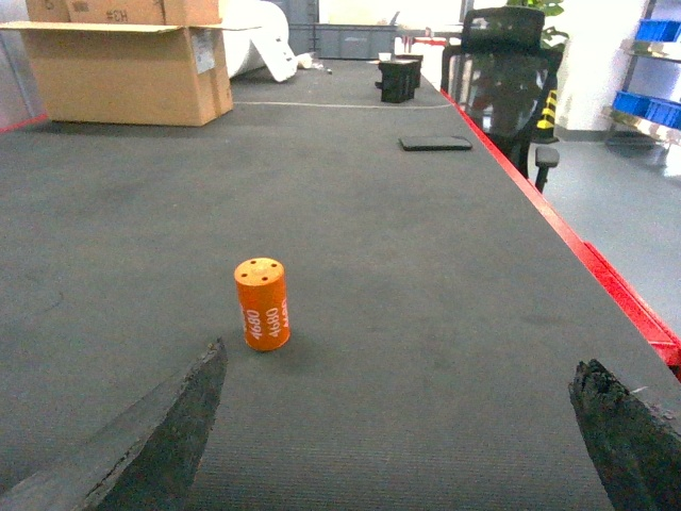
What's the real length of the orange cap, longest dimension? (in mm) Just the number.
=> 91
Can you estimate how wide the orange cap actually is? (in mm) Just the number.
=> 42
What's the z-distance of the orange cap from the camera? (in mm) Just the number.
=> 384
